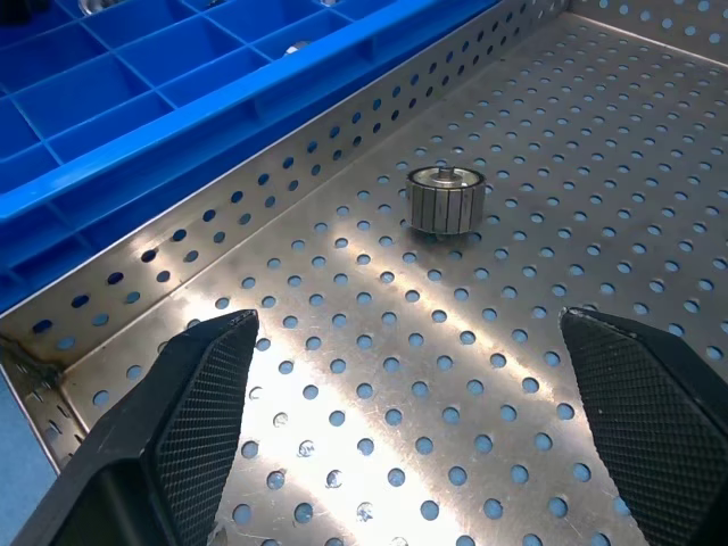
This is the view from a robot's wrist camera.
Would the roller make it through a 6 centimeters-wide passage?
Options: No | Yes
Yes
